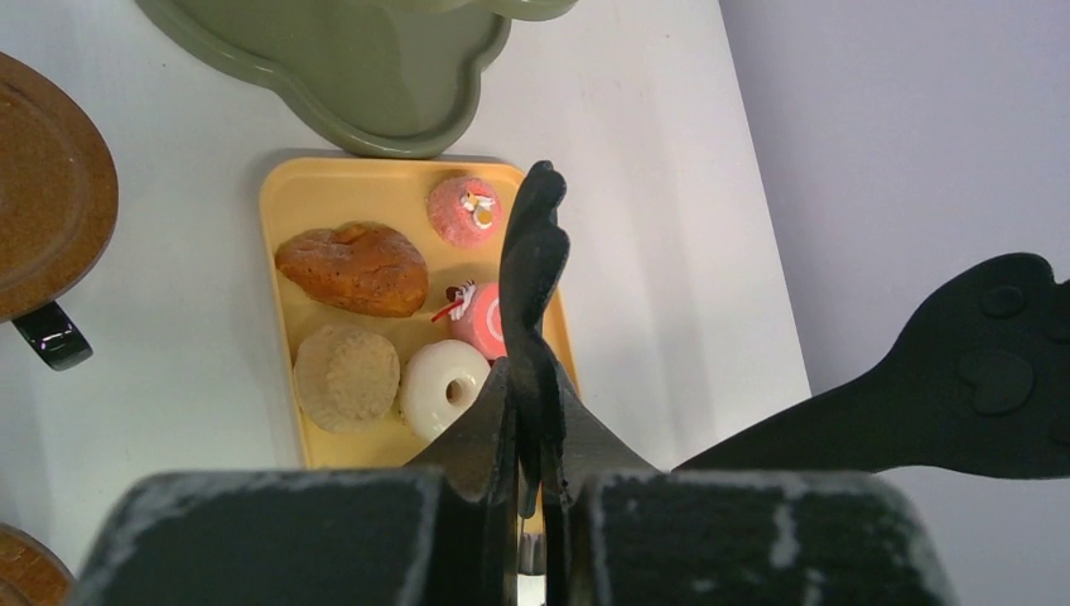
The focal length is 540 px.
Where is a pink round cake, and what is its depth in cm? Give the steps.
Pixel: (466, 213)
Endpoints: (449, 179), (480, 242)
Apparent size = sqrt((480 - 449)**2 + (242 - 179)**2) = 70 px
Actual size ~ 5.2 cm
Distance = focal length * actual size / apparent size = 540 * 5.2 / 70 = 40.1 cm
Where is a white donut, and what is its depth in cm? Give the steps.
Pixel: (447, 369)
Endpoints: (405, 417), (473, 349)
Apparent size = sqrt((473 - 405)**2 + (417 - 349)**2) = 96 px
Actual size ~ 6.3 cm
Distance = focal length * actual size / apparent size = 540 * 6.3 / 96 = 35.4 cm
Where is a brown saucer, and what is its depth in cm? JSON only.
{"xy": [57, 169], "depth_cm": 20.6}
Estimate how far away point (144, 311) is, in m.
0.294
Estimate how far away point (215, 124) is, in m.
0.330
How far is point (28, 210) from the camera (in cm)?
20.0
